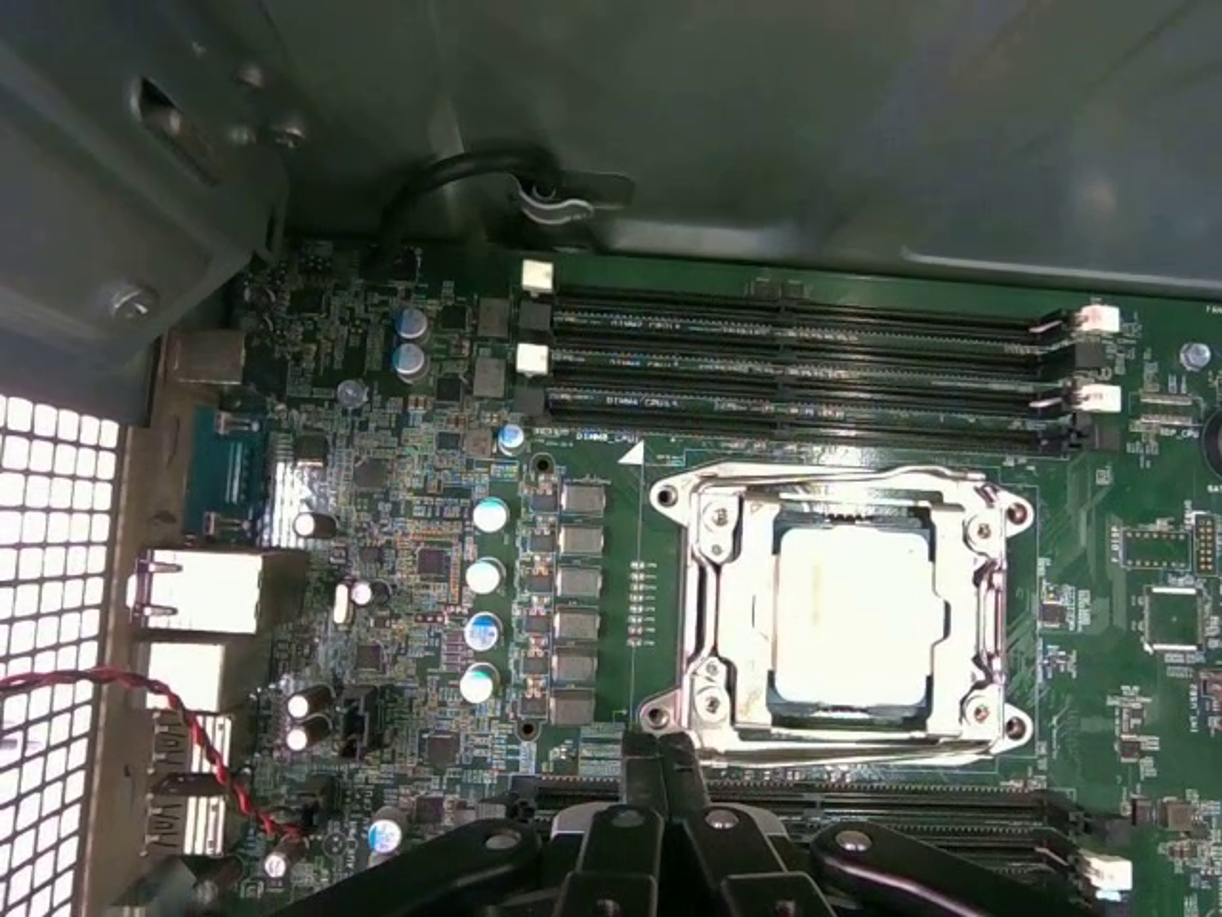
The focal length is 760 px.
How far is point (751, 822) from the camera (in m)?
0.109
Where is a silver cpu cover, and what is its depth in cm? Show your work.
Pixel: (846, 587)
Edges: (684, 614), (1003, 614)
Size in pixels = 1003 - 684 = 319 px
Actual size ≈ 8.2 cm
Depth = focal length × actual size / size in pixels = 760 × 8.2 / 319 = 19.5 cm
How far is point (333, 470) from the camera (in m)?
0.190
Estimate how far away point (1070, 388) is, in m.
0.191
